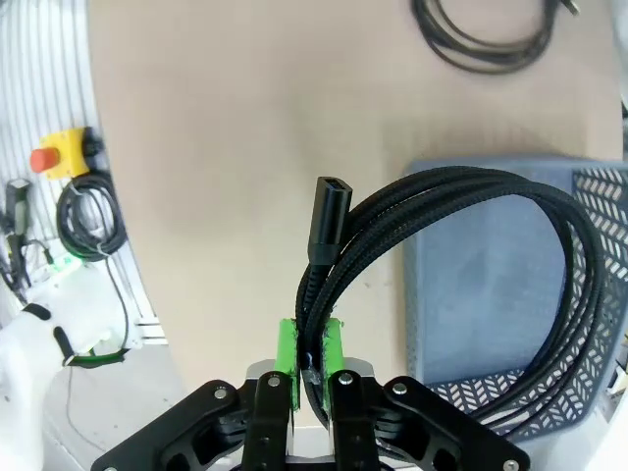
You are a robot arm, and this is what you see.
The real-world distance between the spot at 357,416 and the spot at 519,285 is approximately 14.1 inches.
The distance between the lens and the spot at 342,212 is 4.7 inches.
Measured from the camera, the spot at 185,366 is 17.4 inches away.
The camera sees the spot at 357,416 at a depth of 3.4 inches.
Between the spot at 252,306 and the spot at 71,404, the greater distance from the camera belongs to the spot at 71,404.
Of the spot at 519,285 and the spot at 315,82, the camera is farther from the spot at 519,285.
